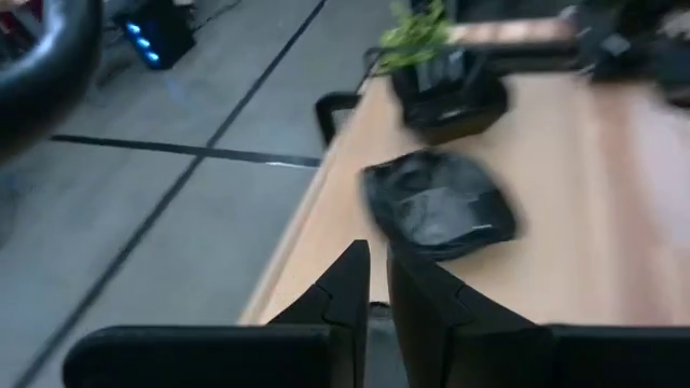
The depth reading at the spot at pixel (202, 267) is 1.60 m.
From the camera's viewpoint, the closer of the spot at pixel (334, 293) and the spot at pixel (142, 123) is the spot at pixel (334, 293).
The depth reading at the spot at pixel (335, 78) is 2.42 m.
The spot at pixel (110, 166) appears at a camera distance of 2.33 m.
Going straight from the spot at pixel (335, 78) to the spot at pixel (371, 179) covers 2.32 m.
